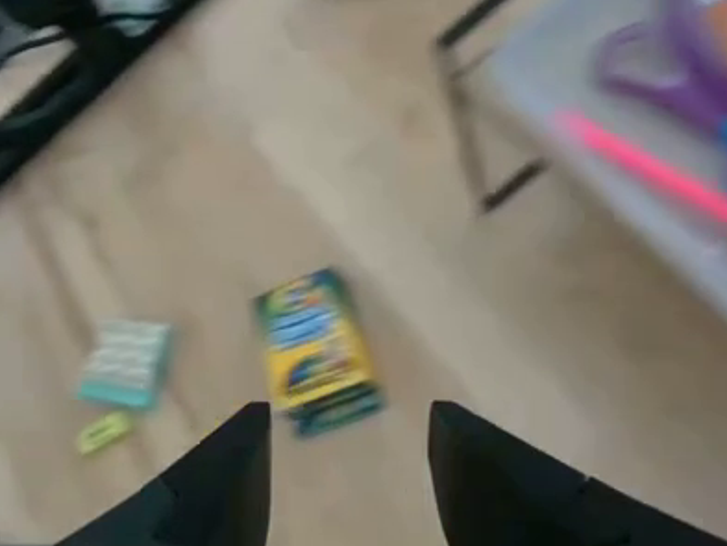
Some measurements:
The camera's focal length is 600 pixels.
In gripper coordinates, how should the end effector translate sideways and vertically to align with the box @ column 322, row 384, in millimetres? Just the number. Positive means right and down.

[12, 140]

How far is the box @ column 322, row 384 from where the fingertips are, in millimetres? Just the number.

329

